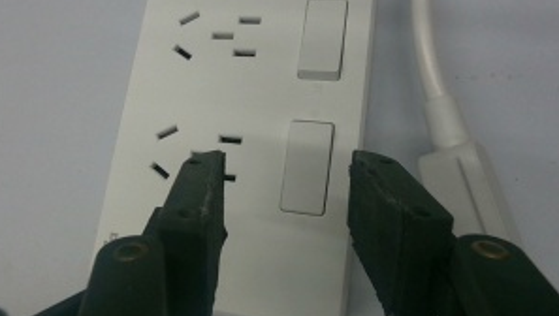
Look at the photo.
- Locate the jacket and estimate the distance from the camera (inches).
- No jacket in this image
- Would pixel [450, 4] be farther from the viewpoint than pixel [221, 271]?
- Yes
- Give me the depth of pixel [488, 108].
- 5.9 in
